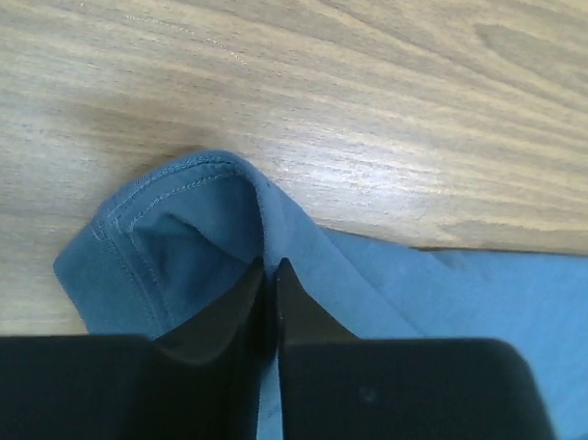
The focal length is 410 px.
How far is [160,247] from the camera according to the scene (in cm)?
15.7

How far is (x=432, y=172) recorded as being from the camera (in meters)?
0.197

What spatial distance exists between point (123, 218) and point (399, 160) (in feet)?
0.401

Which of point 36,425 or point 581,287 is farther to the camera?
point 581,287

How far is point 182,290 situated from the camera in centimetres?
16.1

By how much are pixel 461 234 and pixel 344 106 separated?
0.305 ft

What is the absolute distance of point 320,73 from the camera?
6.62 inches

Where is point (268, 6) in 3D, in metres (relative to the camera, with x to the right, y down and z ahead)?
(-0.010, -0.083, 0.156)

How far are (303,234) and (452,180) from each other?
83mm

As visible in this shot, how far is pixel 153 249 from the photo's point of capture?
0.509ft

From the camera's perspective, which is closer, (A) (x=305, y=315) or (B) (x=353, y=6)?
(A) (x=305, y=315)

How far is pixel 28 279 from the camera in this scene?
0.144 meters

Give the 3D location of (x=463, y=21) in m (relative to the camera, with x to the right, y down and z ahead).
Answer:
(0.079, -0.092, 0.188)

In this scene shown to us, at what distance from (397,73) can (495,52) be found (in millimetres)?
57

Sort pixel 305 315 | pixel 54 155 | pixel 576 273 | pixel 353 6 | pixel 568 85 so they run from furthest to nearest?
pixel 576 273, pixel 568 85, pixel 353 6, pixel 54 155, pixel 305 315

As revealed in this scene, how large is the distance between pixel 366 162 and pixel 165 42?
0.096 metres

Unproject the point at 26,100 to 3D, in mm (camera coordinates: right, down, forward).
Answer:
(-90, -40, 134)

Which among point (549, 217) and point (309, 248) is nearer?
point (309, 248)

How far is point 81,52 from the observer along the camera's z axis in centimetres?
13.7

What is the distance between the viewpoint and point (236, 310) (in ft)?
0.307

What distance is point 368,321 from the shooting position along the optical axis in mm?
197

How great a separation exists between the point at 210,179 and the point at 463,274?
0.467ft

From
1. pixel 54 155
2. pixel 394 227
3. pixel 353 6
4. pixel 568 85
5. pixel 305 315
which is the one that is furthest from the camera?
pixel 568 85
